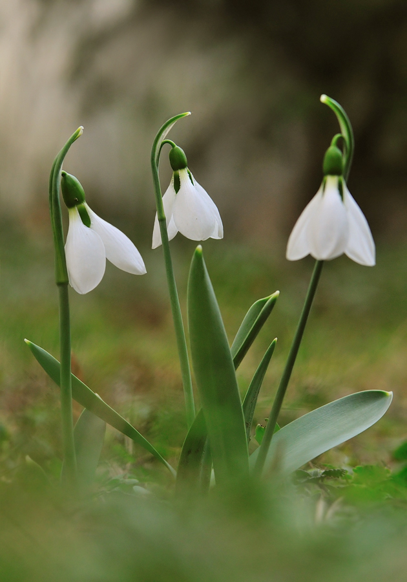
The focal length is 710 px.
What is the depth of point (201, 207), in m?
0.222
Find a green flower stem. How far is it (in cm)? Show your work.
Position in the image: (64, 311)
Edges: (70, 138), (70, 484)
Apparent span = 484 - 138 = 346 px
Real span ≈ 10.0 cm
Distance = focal length * real span / apparent span = 710 * 10.0 / 346 = 20.5 cm
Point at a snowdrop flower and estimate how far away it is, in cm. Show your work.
Position in the image: (92, 241)
Edges: (61, 172), (104, 273)
Apparent span = sqrt((104 - 61)^2 + (273 - 172)^2) = 110 px
Real span ≈ 3.2 cm
Distance = focal length * real span / apparent span = 710 * 3.2 / 110 = 20.7 cm
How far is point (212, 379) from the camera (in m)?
0.209
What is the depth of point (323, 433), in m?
0.227
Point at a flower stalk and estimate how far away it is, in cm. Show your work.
Position in the image: (313, 286)
Edges: (258, 474), (344, 110)
Apparent span = sqrt((344 - 258)^2 + (474 - 110)^2) = 374 px
Real span ≈ 10.2 cm
Distance = focal length * real span / apparent span = 710 * 10.2 / 374 = 19.4 cm
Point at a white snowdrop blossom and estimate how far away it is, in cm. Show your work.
Position in the image: (332, 227)
Edges: (314, 196), (360, 264)
Apparent span = sqrt((360 - 314)^2 + (264 - 196)^2) = 82 px
Real span ≈ 2.1 cm
Distance = focal length * real span / apparent span = 710 * 2.1 / 82 = 18.2 cm
